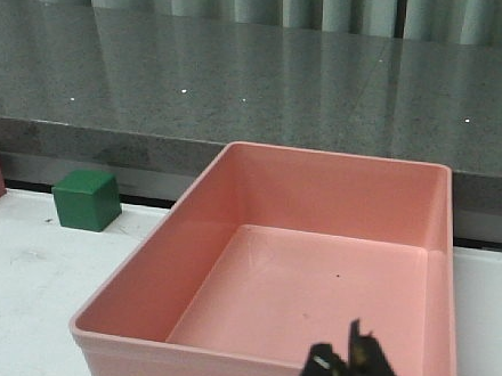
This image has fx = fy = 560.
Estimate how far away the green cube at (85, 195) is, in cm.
64.1
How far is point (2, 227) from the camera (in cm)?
62.6
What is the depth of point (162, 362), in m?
0.346
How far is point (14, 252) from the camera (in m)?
0.587
